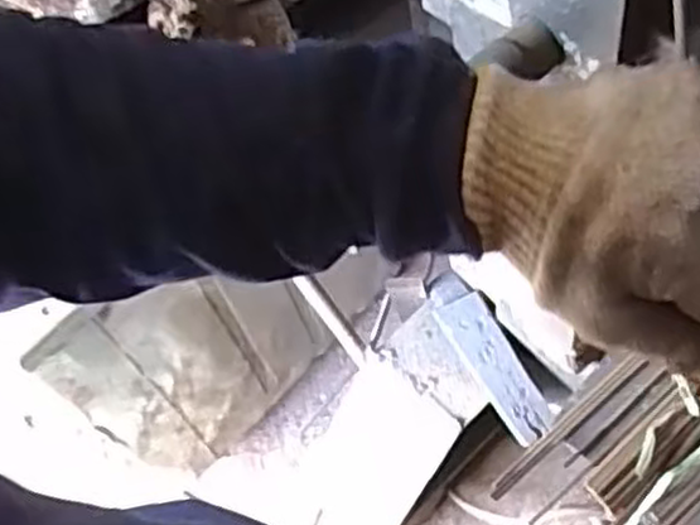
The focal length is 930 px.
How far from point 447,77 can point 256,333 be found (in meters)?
0.907

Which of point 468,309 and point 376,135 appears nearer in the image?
point 376,135

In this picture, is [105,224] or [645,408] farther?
[645,408]

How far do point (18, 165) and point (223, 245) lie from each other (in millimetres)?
69

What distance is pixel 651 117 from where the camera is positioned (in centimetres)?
31.8

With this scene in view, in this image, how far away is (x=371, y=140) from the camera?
327 millimetres

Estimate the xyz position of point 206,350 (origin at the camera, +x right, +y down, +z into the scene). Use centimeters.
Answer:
(-16.6, 10.7, 114.2)

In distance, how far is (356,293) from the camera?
1.430 meters

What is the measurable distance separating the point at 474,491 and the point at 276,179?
102.0 centimetres

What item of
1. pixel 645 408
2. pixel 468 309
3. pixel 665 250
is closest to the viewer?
pixel 665 250

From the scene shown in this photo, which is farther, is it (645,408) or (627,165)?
(645,408)

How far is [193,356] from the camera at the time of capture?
3.718ft

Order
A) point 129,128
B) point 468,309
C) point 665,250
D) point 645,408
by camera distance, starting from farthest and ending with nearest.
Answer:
1. point 468,309
2. point 645,408
3. point 129,128
4. point 665,250

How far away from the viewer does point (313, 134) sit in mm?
329

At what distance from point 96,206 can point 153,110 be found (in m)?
0.037

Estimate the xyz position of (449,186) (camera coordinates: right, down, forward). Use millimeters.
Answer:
(36, -26, 329)

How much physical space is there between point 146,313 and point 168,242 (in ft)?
2.301

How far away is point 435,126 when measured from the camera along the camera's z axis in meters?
0.329

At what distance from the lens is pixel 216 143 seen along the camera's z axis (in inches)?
13.00

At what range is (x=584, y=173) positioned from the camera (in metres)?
0.312

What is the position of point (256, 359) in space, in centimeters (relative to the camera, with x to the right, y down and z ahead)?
(-11.8, 12.9, 125.2)

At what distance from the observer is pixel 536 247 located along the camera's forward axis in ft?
1.076

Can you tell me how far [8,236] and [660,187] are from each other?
214 millimetres
